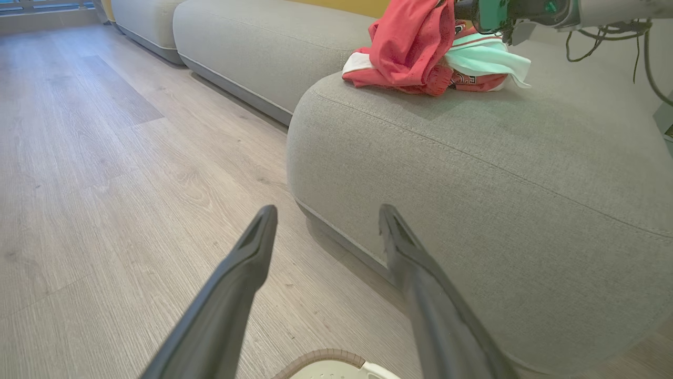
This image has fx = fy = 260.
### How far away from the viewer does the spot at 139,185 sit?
700 millimetres

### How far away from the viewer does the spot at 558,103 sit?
356 millimetres

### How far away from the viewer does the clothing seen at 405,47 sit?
327 millimetres

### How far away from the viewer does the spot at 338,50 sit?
676 millimetres

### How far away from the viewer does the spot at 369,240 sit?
425 millimetres

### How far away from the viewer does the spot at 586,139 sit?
292 millimetres

